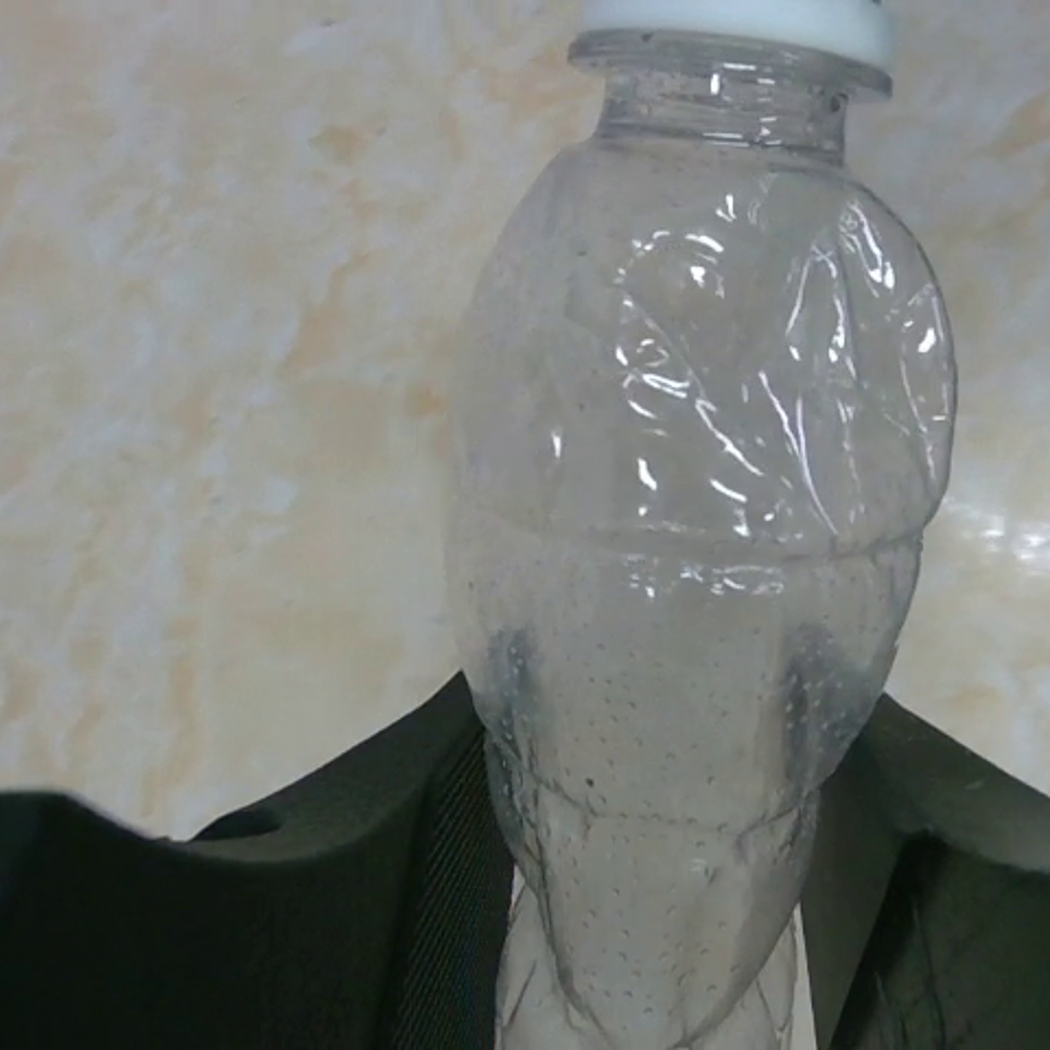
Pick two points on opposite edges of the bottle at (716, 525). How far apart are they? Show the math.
Physical span ≈ 4.8 cm
Edge pixels: (449, 525), (924, 525)
Apparent span = 924 - 449 = 475 px
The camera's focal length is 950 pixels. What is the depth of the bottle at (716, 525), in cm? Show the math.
Distance from the camera = focal length * physical span / apparent span = 950 * 4.8 / 475 = 9.6 cm
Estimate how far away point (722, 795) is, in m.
0.092
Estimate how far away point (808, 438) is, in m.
0.089
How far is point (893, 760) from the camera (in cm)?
9.5
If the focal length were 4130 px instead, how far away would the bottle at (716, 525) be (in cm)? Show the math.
Distance from the camera = focal length * physical span / apparent span = 4130 * 4.8 / 475 = 41.7 cm
